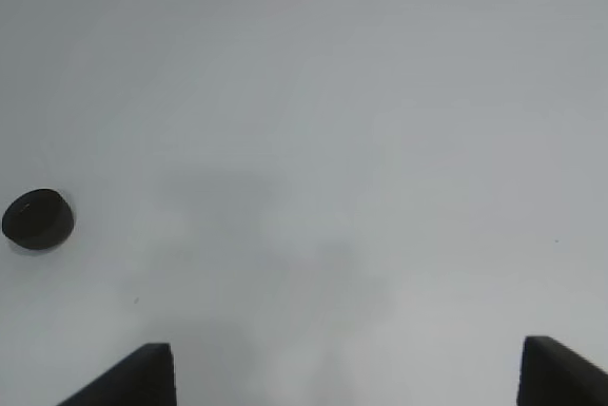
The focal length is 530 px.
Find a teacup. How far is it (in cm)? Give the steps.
Location: (37, 217)
Endpoints: (17, 199), (61, 243)
Size in pixels = √((61 − 17)² + (243 − 199)²) = 62 px
True size ≈ 4.6 cm
Distance from the camera = focal length × true size ÷ size in pixels = 530 × 4.6 ÷ 62 = 39.3 cm
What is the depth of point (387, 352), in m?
0.346
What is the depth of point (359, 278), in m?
0.374
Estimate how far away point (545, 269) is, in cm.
37.1
